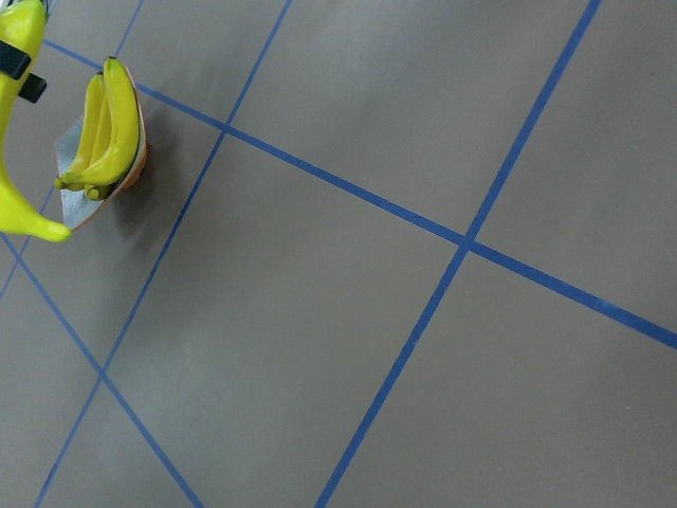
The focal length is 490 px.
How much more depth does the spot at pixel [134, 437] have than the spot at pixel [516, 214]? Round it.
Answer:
21 cm
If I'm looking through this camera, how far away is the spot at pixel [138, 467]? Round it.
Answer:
62 cm
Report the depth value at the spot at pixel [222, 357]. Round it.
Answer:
59 cm
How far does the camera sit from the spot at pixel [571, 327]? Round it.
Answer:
38 cm
